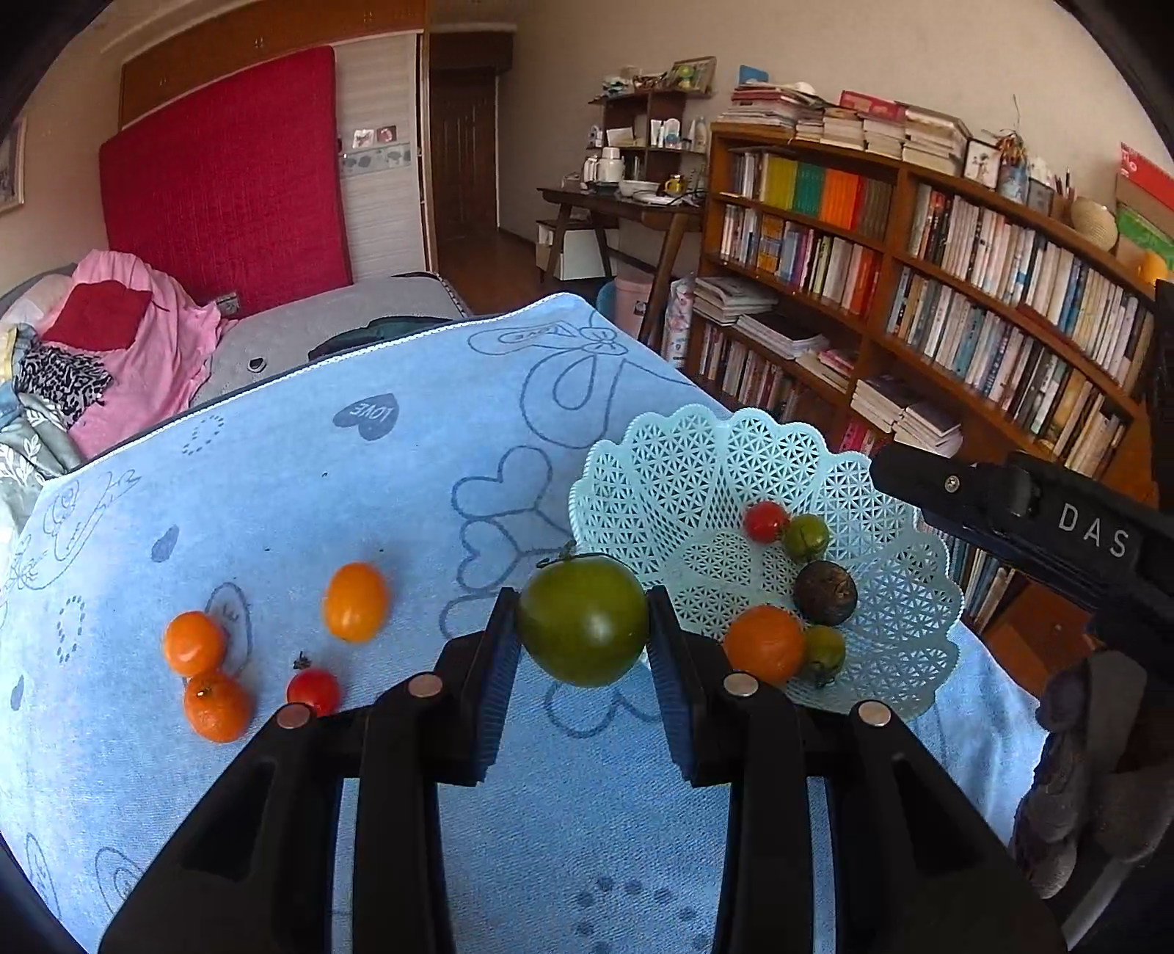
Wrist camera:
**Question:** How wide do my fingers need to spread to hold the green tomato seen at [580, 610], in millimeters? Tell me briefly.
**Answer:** 32 millimetres, roughly.

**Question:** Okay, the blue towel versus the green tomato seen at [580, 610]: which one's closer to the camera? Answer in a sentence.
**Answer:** The closer one is the green tomato.

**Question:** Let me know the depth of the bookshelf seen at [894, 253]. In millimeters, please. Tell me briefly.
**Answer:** Estimated at 886 millimetres.

